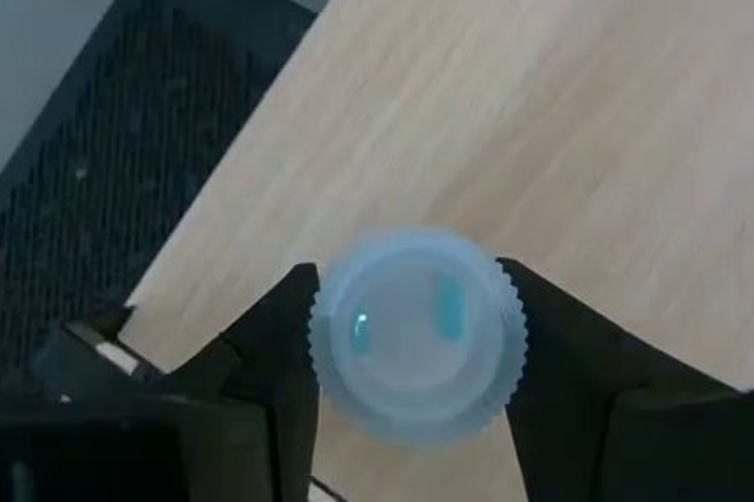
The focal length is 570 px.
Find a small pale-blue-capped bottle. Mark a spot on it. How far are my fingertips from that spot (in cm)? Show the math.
Where the fingertips would meet: at (399, 292), depth ≈ 11.0 cm
Small pale-blue-capped bottle: at (417, 315), depth ≈ 8.4 cm
Forward = object depth - fingertip depth = 8.4 - 11.0 = -2.6 cm
Right of the fingertips ≈ 0.0 cm
Down from the fingertips ≈ -0.1 cm
Distance = √(forward² + right² + down²) = √((-2.6)² + 0.0² + (-0.1)²) = 2.6 cm
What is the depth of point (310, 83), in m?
0.141
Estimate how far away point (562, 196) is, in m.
0.136
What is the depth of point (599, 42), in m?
0.139
